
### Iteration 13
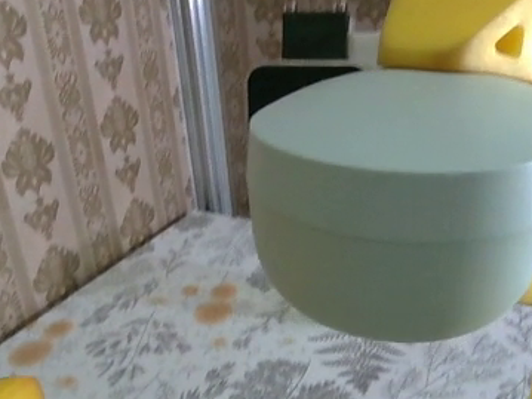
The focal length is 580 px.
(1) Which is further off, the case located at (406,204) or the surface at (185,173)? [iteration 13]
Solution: surface at (185,173)

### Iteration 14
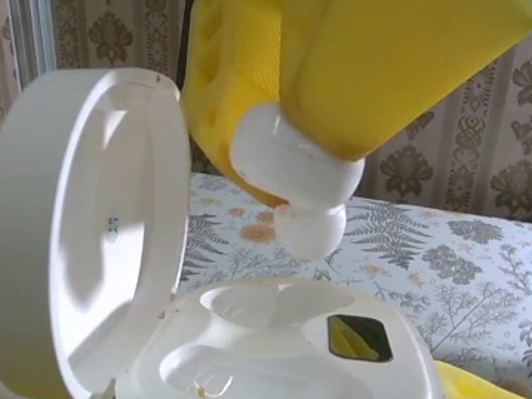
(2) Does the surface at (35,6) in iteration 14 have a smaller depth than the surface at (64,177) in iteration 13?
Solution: No

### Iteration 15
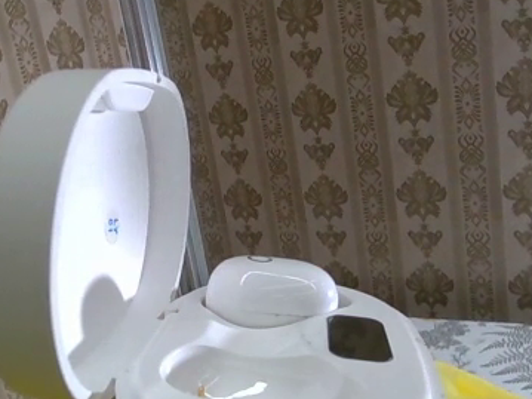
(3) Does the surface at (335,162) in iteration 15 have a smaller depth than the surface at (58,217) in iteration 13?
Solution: No
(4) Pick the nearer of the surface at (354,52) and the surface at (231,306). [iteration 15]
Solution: surface at (231,306)
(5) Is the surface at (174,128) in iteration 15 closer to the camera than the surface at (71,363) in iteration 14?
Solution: No
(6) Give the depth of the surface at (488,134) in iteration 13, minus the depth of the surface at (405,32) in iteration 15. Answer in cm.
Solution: -67.4
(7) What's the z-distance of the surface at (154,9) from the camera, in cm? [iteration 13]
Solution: 75.1
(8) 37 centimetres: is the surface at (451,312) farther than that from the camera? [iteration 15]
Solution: Yes
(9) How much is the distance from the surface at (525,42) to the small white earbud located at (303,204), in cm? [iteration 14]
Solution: 65.9
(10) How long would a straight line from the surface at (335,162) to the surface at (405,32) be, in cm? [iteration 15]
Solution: 20.5
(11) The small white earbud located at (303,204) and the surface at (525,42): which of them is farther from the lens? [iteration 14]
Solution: surface at (525,42)
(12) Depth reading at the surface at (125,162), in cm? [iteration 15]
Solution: 8.3
